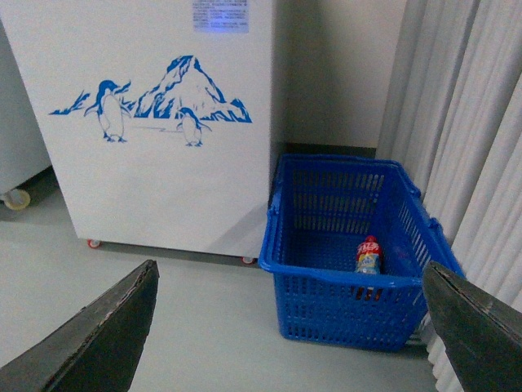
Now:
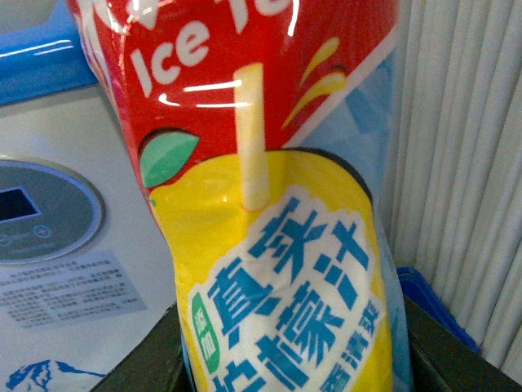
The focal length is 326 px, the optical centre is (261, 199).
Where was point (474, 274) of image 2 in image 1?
out of view
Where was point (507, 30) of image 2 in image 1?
out of view
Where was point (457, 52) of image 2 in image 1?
out of view
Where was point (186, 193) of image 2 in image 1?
out of view
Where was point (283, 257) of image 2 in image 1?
out of view
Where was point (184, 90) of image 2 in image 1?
out of view
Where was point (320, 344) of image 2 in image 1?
out of view
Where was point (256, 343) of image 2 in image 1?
out of view
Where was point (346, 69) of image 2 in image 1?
out of view
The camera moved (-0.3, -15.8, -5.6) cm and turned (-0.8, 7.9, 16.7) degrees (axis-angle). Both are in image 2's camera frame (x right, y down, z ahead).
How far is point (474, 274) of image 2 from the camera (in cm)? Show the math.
Match in image 1: out of view, so can't triangulate
Estimated depth ≈ 48.0 cm
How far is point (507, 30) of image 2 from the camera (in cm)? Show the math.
Match in image 1: out of view, so can't triangulate
Estimated depth ≈ 33.1 cm
